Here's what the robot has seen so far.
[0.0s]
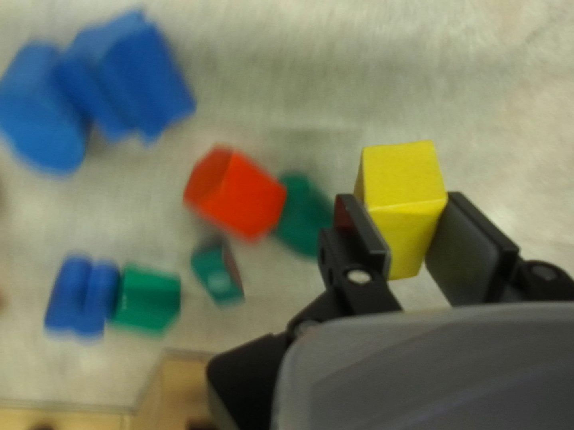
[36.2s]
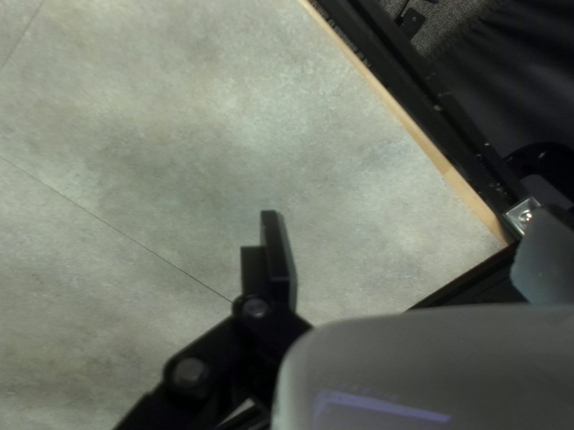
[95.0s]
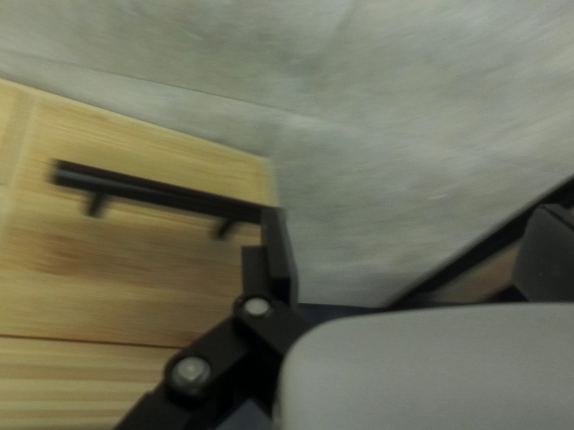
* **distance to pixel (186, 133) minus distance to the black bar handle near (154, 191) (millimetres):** 101
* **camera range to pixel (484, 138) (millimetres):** 353
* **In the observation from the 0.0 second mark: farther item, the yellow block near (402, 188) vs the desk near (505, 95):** desk
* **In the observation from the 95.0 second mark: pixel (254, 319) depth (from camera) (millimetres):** 102
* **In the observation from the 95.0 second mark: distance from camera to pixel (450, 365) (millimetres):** 74
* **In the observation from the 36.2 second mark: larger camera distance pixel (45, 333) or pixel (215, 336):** pixel (45, 333)
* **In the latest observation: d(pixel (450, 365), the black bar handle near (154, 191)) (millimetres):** 162
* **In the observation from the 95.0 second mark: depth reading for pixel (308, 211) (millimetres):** 404
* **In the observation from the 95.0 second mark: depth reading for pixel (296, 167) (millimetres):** 351
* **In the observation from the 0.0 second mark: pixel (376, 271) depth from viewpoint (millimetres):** 121
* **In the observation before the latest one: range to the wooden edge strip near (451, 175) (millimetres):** 264
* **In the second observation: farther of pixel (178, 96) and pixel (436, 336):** pixel (178, 96)
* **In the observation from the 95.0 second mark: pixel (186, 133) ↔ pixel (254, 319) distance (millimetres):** 228
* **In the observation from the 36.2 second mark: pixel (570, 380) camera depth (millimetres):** 73
